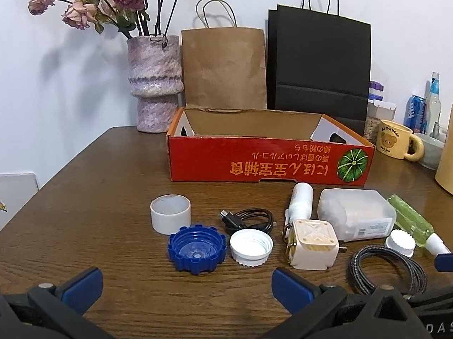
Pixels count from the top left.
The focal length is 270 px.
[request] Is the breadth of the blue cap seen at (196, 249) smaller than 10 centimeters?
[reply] yes
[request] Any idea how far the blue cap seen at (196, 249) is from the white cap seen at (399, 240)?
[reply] 23.3 centimeters
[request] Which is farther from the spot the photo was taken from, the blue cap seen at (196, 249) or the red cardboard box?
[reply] the red cardboard box
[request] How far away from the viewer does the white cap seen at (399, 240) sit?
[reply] 22.8 centimeters
